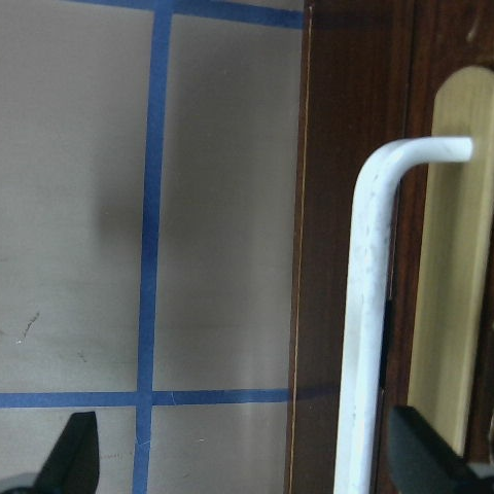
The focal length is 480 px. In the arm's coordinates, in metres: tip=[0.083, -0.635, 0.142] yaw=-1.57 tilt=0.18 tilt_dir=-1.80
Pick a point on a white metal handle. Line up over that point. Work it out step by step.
White metal handle: at (381, 174)
Going straight down, the gripper lands at: (183, 304)
Error right in the image ≈ 0.041 m
Error up in the image ≈ 0.080 m
Image right, in the arm's axes = (cos(yaw), sin(yaw)) = (cos(-1.57), sin(-1.57)) = (0.001, -1.000)
Image up, in the arm's axes = (-sin(yaw), cos(yaw)) = (1.000, 0.001)
Move = error right · image right + error up · image up = 0.041 · (0.001, -1.000) + 0.080 · (1.000, 0.001) = (0.080, -0.041) m
New position = tip + move = (0.083, -0.635) + (0.080, -0.041) = (0.163, -0.676) m
Length of the move = √(0.080² + (-0.041)²) = 0.090 m
Lined up to begin with (within 0.02 m)? 0.090 ≥ 0.02, so no
